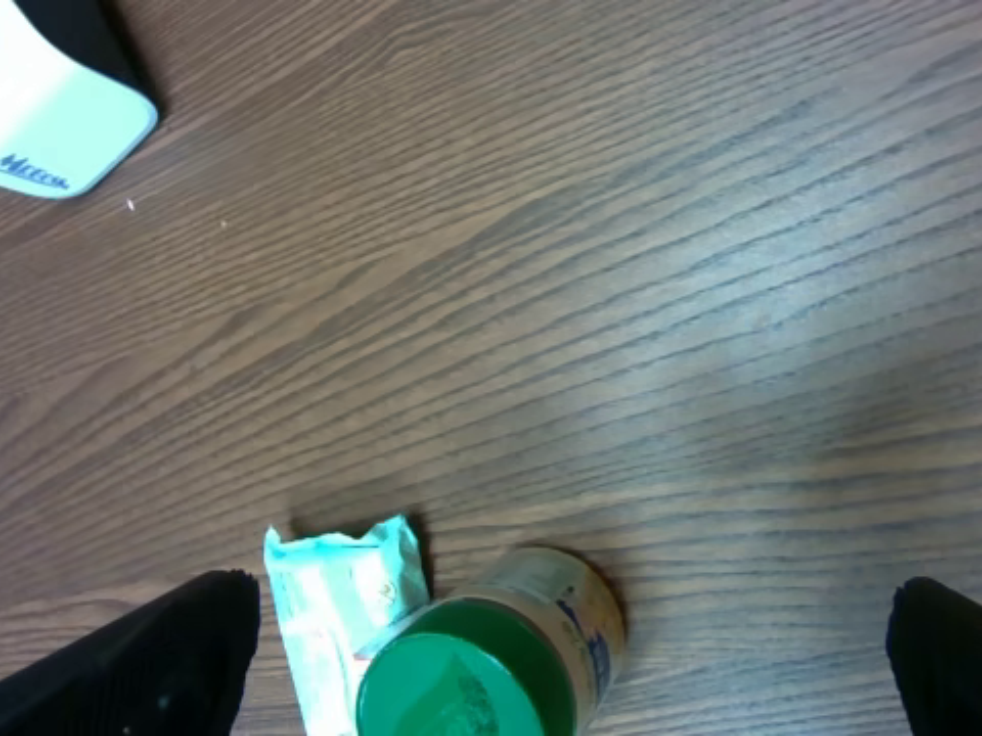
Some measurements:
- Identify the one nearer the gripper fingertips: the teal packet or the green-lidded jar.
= green-lidded jar
